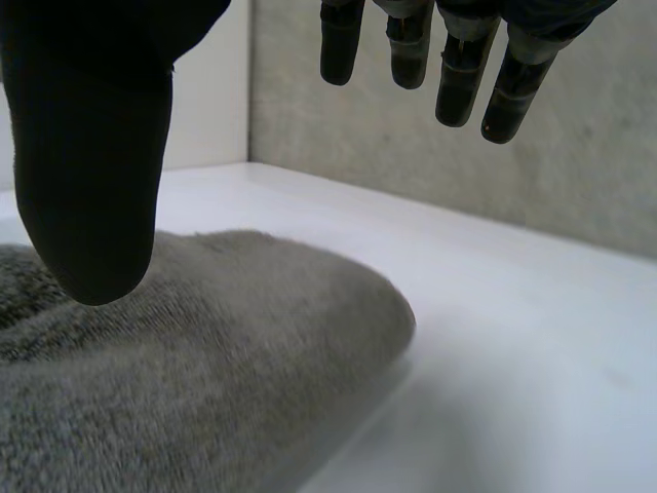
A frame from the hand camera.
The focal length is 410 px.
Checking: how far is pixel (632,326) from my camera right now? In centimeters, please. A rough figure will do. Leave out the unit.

36

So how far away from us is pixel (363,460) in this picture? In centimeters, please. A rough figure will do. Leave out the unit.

20

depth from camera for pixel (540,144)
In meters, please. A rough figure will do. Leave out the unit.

0.58

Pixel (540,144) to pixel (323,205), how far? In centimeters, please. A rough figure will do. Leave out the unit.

33

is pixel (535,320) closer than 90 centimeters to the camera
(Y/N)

Y

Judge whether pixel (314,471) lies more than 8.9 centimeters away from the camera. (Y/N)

Y

